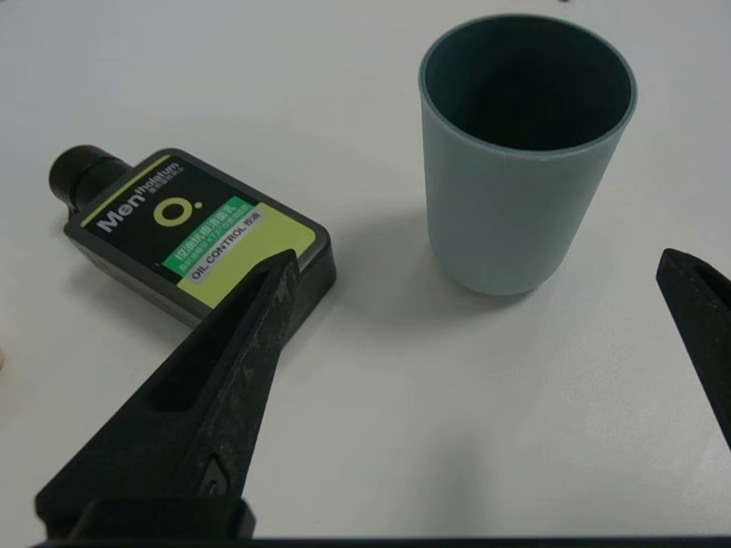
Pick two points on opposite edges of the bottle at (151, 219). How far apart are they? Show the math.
Real size ≈ 13.9 cm
Endpoints: (53, 166), (314, 306)
Size in pixels = √((314 - 53)² + (306 - 166)²) = 296 px
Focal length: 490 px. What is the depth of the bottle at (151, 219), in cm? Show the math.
Distance = focal length · real size / size in pixels = 490 · 13.9 / 296 = 23.0 cm
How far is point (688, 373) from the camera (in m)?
0.22
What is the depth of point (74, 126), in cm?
29.9
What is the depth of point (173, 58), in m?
0.33
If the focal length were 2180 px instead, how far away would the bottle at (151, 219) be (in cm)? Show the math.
Distance = focal length · real size / size in pixels = 2180 · 13.9 / 296 = 102.4 cm
